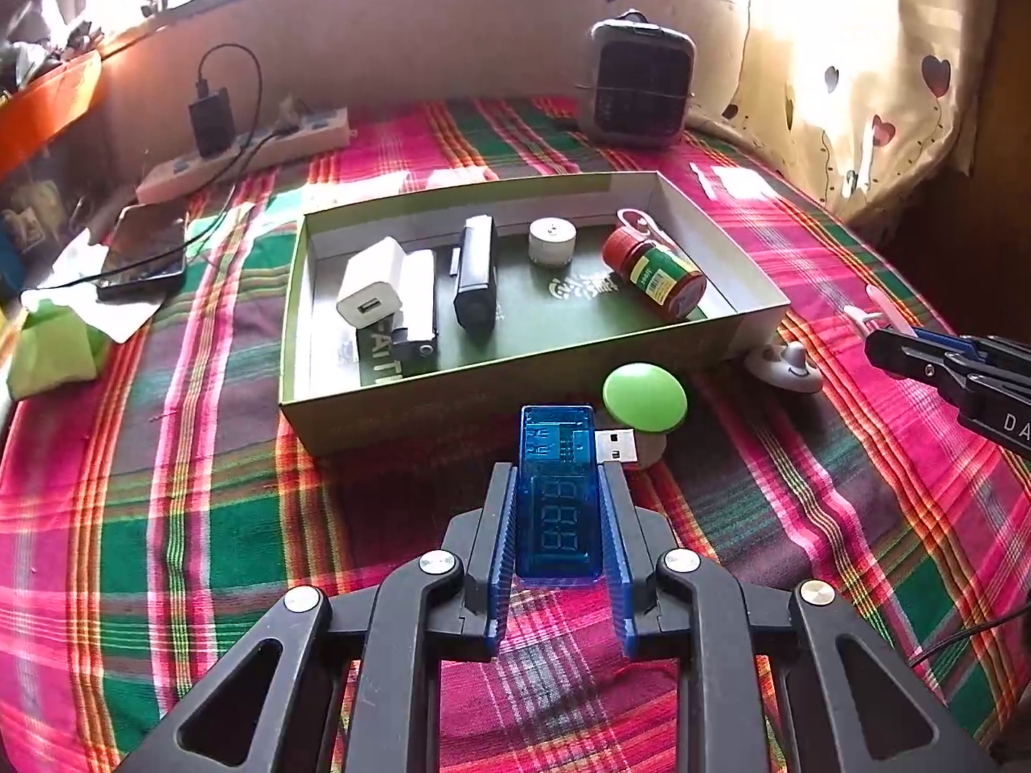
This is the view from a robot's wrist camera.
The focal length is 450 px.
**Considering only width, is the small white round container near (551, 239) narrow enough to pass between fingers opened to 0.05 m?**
yes

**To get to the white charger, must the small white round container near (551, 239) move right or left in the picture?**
left

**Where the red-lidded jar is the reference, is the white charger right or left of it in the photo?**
left

